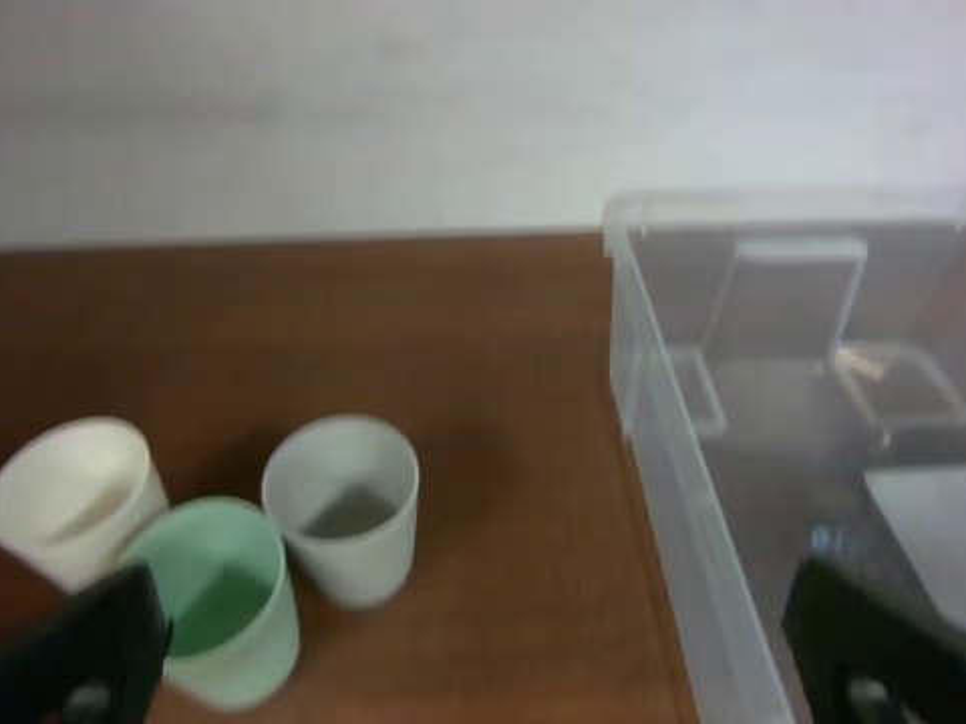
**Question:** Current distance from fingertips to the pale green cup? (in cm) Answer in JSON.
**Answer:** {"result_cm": 27.7}

